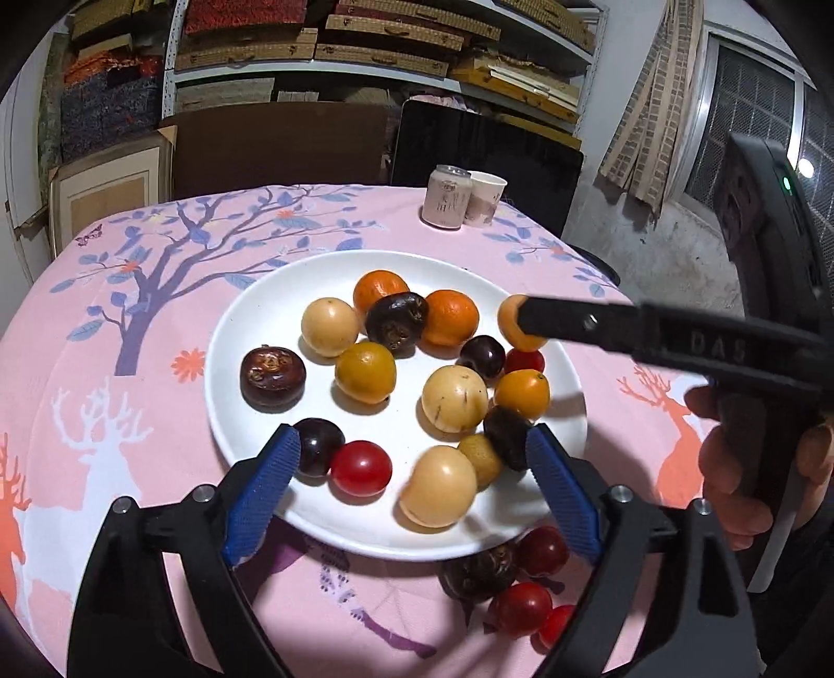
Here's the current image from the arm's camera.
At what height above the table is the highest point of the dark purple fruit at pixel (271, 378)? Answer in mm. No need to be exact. 32
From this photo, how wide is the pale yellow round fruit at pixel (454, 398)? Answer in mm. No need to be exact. 40
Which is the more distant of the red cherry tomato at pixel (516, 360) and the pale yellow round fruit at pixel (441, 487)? red cherry tomato
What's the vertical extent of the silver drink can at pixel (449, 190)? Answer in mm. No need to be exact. 83
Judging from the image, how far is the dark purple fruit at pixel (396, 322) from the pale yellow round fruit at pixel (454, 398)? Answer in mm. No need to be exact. 67
